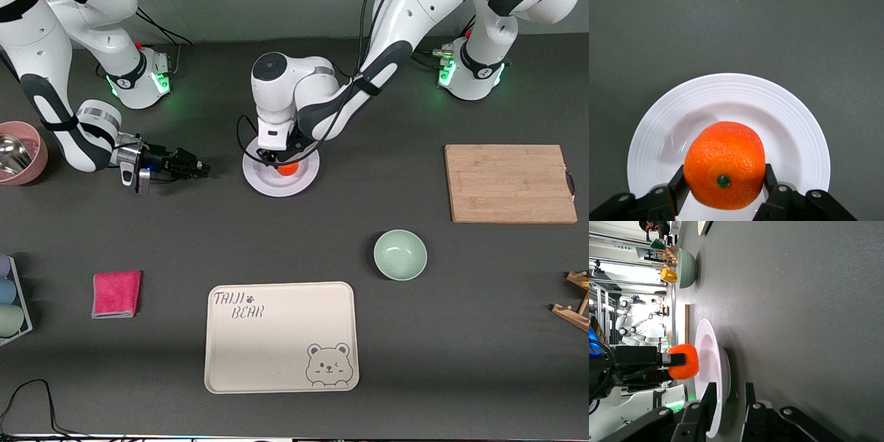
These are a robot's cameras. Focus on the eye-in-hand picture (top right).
gripper opening for the orange at (723,171): 0.06 m
farther one between the plate at (792,124) and the orange at (723,171): the plate
